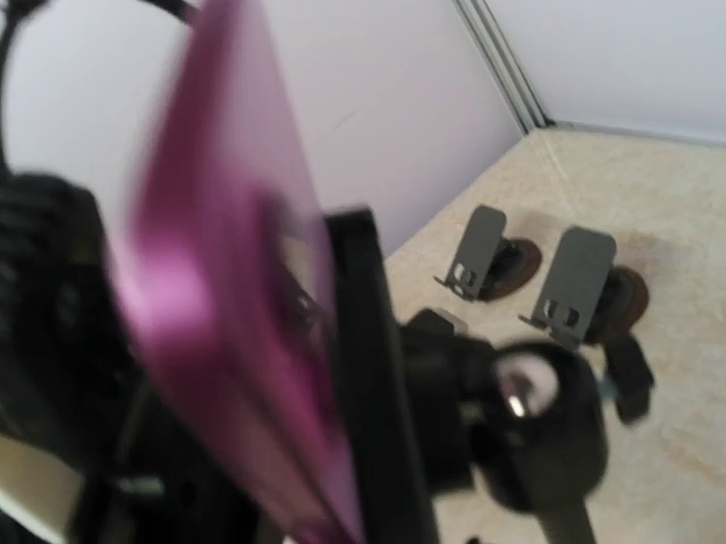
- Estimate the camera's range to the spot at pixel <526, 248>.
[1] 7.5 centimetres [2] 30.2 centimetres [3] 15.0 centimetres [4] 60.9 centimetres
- 4
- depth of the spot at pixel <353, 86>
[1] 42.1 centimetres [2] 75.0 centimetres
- 2
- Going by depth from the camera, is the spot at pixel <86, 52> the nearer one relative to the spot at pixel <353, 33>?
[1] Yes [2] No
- 1
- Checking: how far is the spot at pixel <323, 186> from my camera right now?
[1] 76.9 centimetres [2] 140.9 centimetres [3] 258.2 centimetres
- 1
